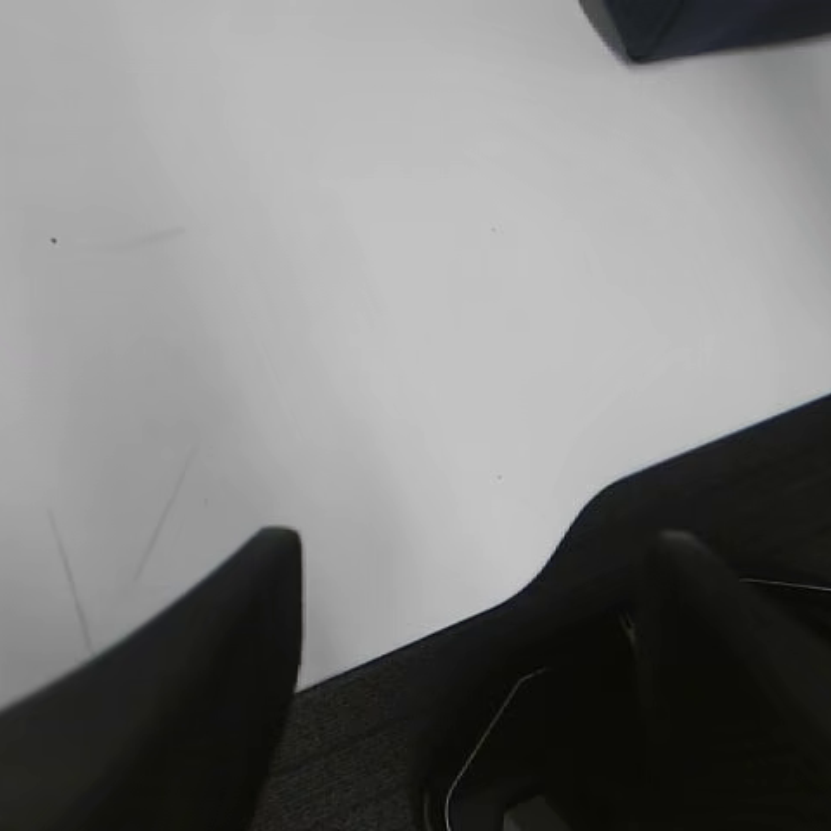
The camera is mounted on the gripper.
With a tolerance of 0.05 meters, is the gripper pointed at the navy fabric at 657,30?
No.

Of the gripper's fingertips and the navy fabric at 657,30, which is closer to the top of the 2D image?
The navy fabric at 657,30 is nearer the top of the 2D image than the gripper's fingertips.

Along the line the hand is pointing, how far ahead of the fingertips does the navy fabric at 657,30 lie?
The navy fabric at 657,30: 0.273 meters.

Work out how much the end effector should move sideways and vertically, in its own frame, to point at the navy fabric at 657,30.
It's 0.074 meters to the right and 0.083 meters up in the gripper's frame.

